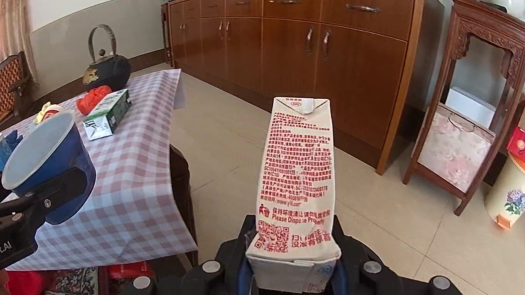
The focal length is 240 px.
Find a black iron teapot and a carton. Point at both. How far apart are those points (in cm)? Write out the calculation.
Black iron teapot: pixel (110, 70), depth ≈ 41.6 cm
Carton: pixel (292, 254), depth ≈ 8.0 cm
Difference across the image ≈ 50.2 cm
Depth difference = 41.6 - 8.0 = 33.6 cm
Straight-line distance = √(difference across the image² + depth difference²) = √(50.2² + 33.6²) = 60.4 cm
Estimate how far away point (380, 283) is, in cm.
6.4
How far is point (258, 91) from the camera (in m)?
1.350
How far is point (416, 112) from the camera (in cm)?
98.4
